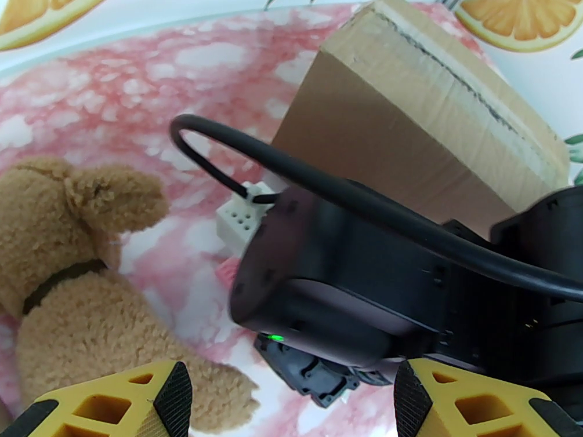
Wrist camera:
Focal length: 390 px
**How far does the hand have to reach forward to get level with the taped box located at (412, 120)?
1. 9.8 inches
2. 6.8 inches
3. 14.3 inches**
2

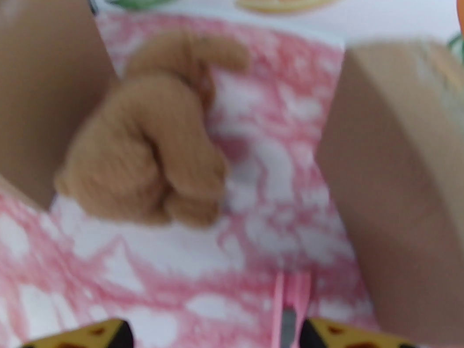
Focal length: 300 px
**How far does the hand have to reach forward to get level with the bear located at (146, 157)?
1. 3.0 inches
2. 10.0 inches
3. 5.5 inches**
3

